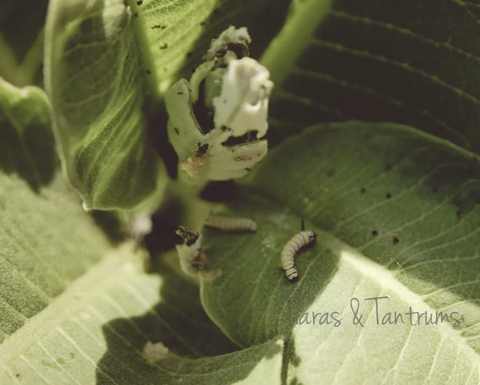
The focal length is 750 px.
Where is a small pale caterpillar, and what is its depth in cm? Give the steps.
Location: (293, 250)
Endpoints: (286, 276), (303, 221)
Apparent span = √((303 − 286)² + (276 − 221)²) = 58 px
Physical span ≈ 1.0 cm
Distance from the camera = focal length × physical span / apparent span = 750 × 1.0 / 58 = 12.9 cm
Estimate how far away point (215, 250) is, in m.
0.14
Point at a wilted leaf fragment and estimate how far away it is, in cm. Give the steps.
Location: (220, 113)
Endpoints: (204, 182), (239, 29)
Apparent span = √((239 − 204)² + (182 − 29)²) = 157 px
Physical span ≈ 2.6 cm
Distance from the camera = focal length × physical span / apparent span = 750 × 2.6 / 157 = 12.4 cm
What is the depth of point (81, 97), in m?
0.11
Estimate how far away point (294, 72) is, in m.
0.14
